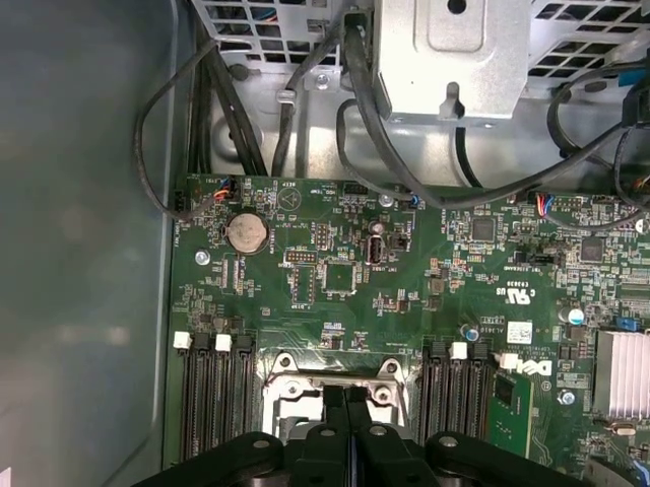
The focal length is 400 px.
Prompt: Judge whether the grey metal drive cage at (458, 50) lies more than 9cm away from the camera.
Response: Yes.

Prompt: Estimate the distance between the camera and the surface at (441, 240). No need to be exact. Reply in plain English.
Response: Its depth is about 21cm.

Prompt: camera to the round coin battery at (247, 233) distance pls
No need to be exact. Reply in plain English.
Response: Depth: 21cm.

